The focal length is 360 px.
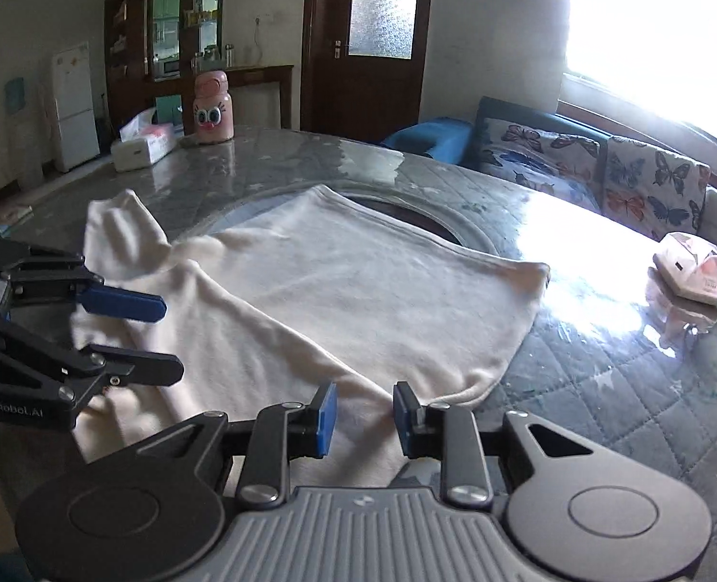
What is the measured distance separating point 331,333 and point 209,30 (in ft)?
11.053

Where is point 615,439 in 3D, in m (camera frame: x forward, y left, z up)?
(0.167, -0.163, -0.093)

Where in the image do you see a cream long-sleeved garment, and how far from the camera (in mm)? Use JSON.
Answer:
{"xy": [363, 278], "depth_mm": 288}

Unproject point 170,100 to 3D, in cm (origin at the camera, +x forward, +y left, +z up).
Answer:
(281.4, 186.8, 190.8)

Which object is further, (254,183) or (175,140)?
(175,140)

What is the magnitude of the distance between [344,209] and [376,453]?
0.938 feet

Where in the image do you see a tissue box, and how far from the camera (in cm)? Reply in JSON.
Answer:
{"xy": [142, 146], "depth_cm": 50.3}

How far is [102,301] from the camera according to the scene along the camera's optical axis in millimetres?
166

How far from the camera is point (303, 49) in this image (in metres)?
1.998

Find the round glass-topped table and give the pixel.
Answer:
(603, 379)

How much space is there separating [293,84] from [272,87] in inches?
5.96

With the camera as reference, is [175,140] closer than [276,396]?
No

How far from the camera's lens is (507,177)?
139.4cm

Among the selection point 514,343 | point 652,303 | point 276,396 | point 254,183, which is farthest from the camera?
point 254,183

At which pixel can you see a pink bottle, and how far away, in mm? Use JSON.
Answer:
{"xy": [212, 108], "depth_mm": 591}

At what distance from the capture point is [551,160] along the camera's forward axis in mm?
1441

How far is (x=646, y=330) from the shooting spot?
0.830ft

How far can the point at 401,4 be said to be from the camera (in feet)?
5.923

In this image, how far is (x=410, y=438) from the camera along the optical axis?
0.298ft

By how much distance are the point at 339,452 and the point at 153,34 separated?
4.581m

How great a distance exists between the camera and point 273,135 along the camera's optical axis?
66.6 centimetres
